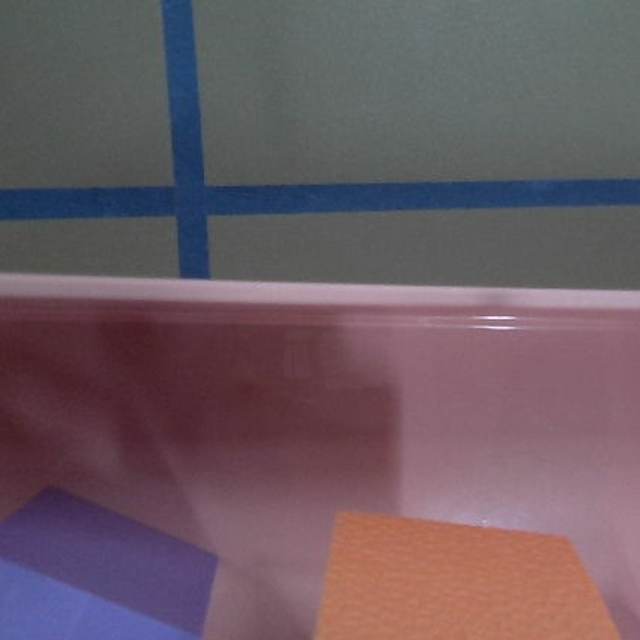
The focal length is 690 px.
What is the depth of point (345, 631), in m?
0.11
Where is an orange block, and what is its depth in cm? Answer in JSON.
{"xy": [464, 597], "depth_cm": 12.6}
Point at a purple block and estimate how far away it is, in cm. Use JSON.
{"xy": [65, 597], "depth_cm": 17.1}
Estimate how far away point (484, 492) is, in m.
0.26
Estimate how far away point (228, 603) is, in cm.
23.8
